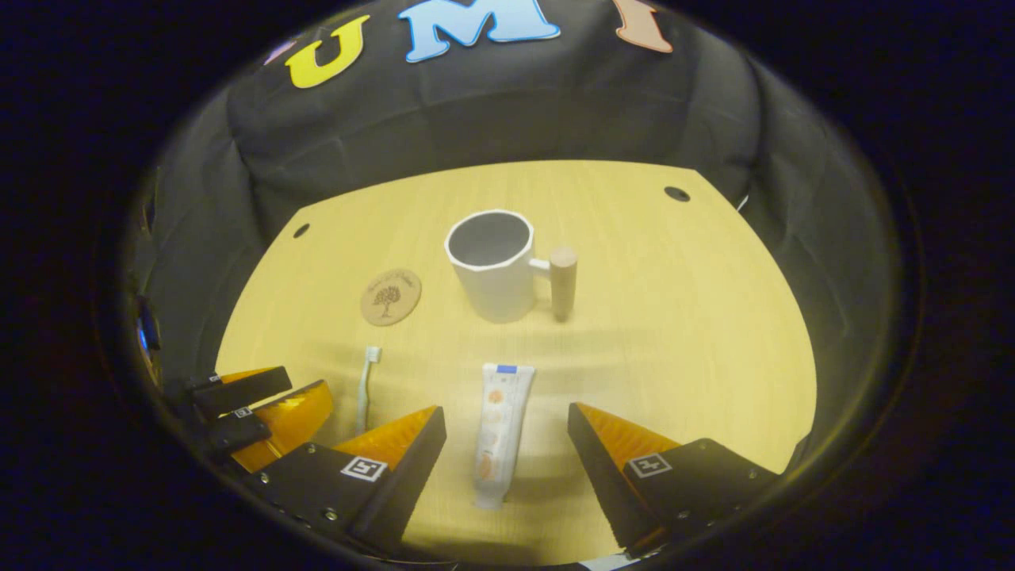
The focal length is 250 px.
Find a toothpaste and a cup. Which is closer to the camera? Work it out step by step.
Toothpaste: pixel (505, 377), depth ~ 22.9 cm
Cup: pixel (488, 244), depth ~ 25.8 cm
Depths: 22.9 < 25.8
Closer: toothpaste
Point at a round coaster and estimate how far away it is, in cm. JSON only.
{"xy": [389, 300], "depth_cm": 31.0}
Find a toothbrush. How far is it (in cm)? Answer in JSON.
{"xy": [371, 358], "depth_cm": 26.0}
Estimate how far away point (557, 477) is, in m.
0.171
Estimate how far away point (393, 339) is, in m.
0.279
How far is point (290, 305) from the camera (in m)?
0.331
